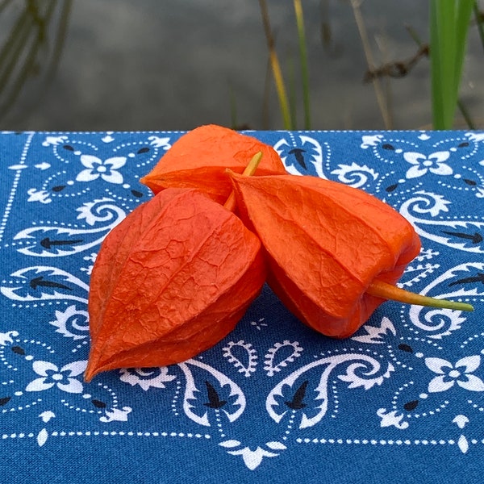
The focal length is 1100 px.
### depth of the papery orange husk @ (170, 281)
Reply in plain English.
Around 266 mm.

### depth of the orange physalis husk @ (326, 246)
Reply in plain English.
Around 270 mm.

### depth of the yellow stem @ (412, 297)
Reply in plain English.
Around 274 mm.

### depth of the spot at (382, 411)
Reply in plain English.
Around 273 mm.

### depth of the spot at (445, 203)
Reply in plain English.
Around 345 mm.

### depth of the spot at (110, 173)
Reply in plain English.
Around 363 mm.

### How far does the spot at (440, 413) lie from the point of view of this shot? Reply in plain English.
Maybe 273 mm.

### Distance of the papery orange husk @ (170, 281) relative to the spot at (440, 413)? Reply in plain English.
Roughly 74 mm in a straight line.

